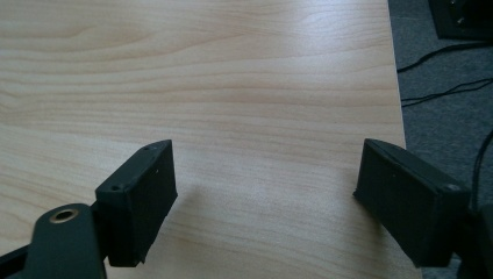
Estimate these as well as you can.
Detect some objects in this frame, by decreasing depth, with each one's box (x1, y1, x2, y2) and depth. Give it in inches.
- black metal base: [429, 0, 493, 40]; 44.2 in
- black cable: [396, 42, 493, 73]; 41.4 in
- black cable: [401, 78, 493, 108]; 37.4 in

